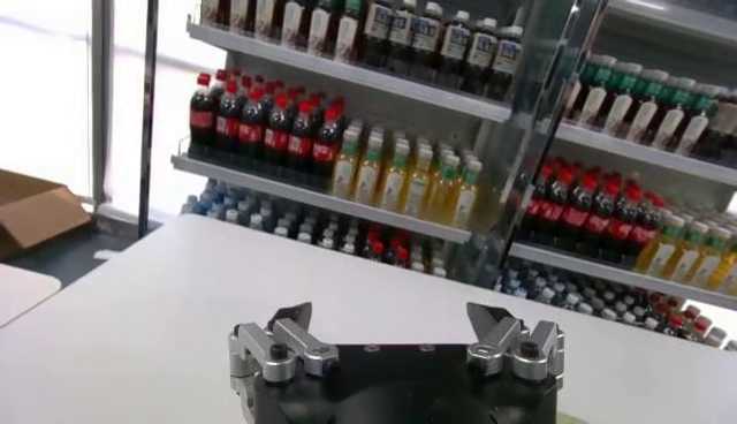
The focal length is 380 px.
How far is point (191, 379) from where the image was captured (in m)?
0.34

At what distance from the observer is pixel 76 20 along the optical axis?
1.58 metres

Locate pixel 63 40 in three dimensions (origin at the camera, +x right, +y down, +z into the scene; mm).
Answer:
(-1304, -757, 1612)

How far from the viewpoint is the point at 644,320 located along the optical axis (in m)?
1.22

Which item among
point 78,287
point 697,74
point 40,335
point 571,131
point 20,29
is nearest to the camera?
point 40,335

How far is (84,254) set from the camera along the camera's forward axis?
1760mm

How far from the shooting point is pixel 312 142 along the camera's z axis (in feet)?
3.51

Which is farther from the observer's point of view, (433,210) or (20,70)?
(20,70)

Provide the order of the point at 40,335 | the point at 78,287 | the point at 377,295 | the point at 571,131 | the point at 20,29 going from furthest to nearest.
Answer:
the point at 20,29
the point at 571,131
the point at 377,295
the point at 78,287
the point at 40,335

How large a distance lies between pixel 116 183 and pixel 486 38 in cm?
179.7

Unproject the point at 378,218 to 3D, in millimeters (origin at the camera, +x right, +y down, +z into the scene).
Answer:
(28, 0, 1100)

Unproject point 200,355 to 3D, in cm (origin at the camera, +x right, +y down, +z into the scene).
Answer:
(-16.3, 13.3, 36.7)

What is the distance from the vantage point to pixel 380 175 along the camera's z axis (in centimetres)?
111.2

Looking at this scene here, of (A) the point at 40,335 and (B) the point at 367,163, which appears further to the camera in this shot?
(B) the point at 367,163

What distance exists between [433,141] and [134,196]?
1504mm

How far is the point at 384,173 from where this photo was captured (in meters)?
1.10

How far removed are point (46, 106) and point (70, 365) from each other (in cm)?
195.8

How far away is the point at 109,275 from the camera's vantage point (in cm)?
43.6

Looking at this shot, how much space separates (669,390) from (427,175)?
0.72 metres

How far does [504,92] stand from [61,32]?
71.89 inches

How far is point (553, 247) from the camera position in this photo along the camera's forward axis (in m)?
1.15

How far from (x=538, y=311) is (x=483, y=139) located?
0.85 m
